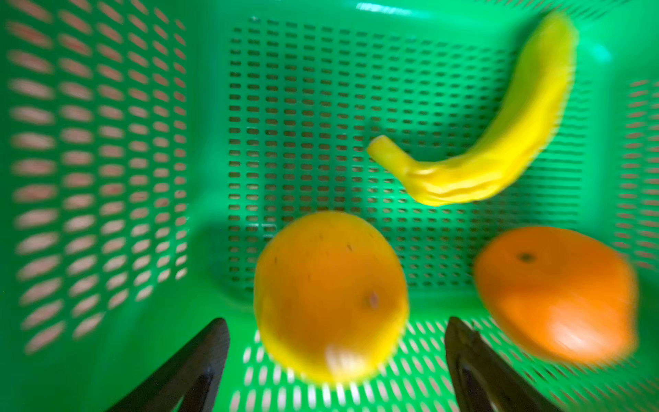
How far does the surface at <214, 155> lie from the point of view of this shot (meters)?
Close to 0.144 m.
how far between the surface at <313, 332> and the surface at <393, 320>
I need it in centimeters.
About 3.4 cm, straight-line.
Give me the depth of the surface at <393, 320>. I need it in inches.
I'd estimate 3.8 in.
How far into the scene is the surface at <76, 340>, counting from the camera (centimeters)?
The surface at <76, 340> sits about 8.2 cm away.
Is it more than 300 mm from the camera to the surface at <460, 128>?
Nope.
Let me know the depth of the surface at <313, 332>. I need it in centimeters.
9.0 cm or so.
